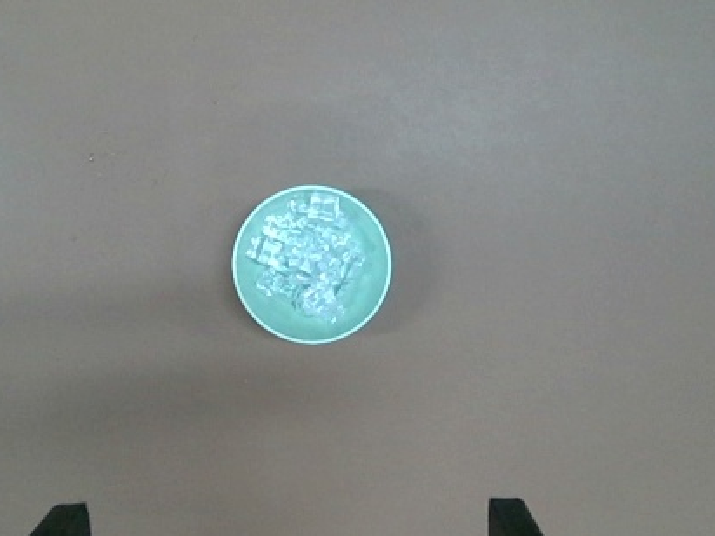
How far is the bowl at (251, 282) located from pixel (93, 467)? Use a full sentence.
The real-world distance between the bowl at (251, 282) and pixel (93, 467) is approximately 249 millimetres.
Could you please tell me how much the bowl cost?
Sorry, the photo can't tell me that.
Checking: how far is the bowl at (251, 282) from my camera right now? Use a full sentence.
Measured from the camera, the bowl at (251, 282) is 587 millimetres away.
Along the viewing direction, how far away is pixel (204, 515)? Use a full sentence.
The photo places pixel (204, 515) at a depth of 649 millimetres.
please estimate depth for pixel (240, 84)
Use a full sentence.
In this image, the depth of pixel (240, 84) is roughly 600 millimetres.
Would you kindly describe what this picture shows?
A pale green bowl holding a pile of clear, shiny pieces sits on a plain greyish-brown surface, with two dark gripper tips at the bottom edge.
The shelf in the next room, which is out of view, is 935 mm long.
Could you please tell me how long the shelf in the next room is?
It is 935 mm long.
